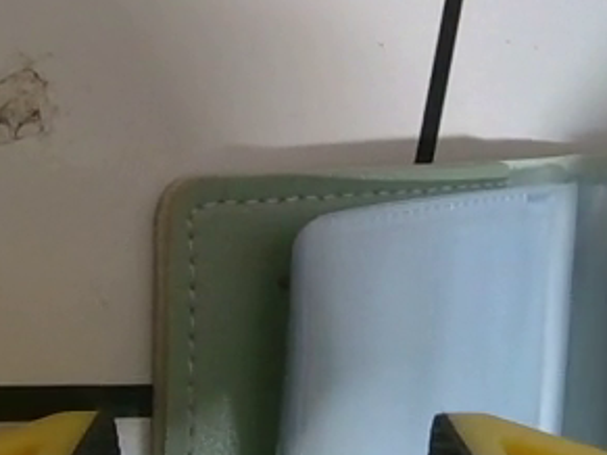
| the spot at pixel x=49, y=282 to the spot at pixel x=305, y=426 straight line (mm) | 41 |
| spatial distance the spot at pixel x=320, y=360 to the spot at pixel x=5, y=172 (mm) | 49 |
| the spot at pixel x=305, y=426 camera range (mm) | 112 |
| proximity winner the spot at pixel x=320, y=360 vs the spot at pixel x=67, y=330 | spot at pixel x=67, y=330 |
